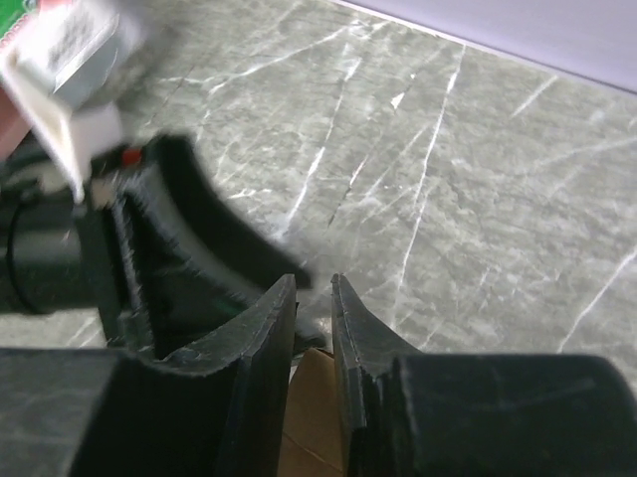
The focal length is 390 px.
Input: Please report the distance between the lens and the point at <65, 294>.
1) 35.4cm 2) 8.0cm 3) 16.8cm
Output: 3)
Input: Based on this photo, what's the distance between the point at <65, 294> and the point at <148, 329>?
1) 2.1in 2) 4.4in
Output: 1)
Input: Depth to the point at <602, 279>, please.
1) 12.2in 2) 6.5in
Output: 1)
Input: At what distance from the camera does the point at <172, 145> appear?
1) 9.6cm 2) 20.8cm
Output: 2)
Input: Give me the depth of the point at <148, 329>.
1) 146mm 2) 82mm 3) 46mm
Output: 1)
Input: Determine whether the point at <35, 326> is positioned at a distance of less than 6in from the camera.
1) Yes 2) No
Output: 2)
